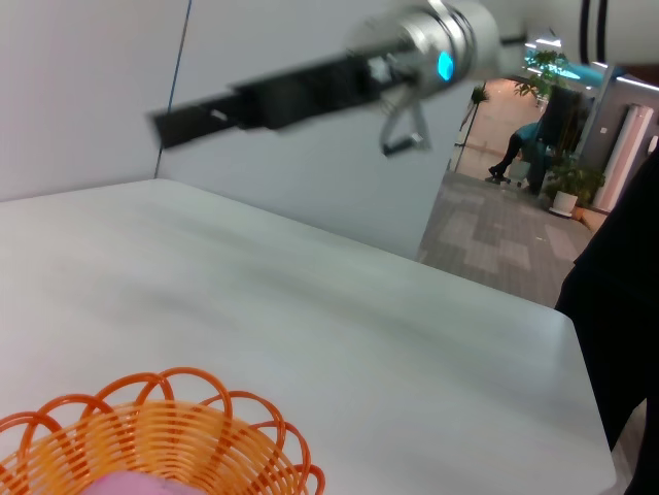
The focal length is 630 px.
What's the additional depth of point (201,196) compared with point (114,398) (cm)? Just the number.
44.7
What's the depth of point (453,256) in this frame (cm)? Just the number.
272.0
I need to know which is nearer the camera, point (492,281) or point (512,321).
point (512,321)
